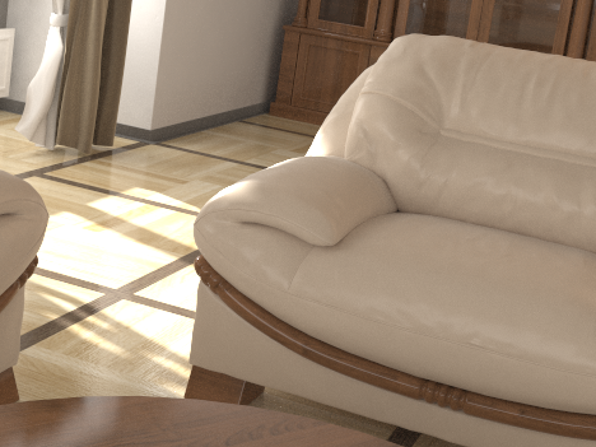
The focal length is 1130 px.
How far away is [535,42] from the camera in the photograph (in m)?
6.19

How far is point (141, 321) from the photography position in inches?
127

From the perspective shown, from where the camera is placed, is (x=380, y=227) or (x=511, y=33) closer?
(x=380, y=227)

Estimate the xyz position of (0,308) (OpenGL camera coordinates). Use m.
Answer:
(-0.64, -0.18, -2.45)

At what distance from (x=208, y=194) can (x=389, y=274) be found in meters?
2.28

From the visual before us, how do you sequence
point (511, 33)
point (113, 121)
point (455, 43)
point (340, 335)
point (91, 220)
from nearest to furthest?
point (340, 335)
point (455, 43)
point (91, 220)
point (113, 121)
point (511, 33)

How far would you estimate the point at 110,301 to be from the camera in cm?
334

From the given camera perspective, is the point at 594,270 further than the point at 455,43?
No

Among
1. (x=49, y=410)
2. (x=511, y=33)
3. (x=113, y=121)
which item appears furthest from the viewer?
(x=511, y=33)

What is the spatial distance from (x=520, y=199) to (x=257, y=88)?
3970 mm

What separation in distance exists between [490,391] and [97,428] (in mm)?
1053

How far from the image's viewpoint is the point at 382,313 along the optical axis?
2.51m

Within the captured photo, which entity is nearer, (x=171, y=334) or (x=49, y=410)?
(x=49, y=410)

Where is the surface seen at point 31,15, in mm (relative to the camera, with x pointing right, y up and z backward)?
(-1359, 1054, -5658)

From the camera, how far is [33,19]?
566 centimetres

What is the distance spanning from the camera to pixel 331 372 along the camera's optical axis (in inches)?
104

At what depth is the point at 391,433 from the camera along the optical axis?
9.04ft

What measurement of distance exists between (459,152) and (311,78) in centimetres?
379

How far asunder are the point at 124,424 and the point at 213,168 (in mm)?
3514

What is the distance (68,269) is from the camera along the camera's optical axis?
11.7ft

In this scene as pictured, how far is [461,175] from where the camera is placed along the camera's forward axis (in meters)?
2.93

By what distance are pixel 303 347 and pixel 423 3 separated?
4.11 metres

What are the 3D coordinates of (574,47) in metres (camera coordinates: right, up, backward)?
(1.50, 0.95, -6.08)
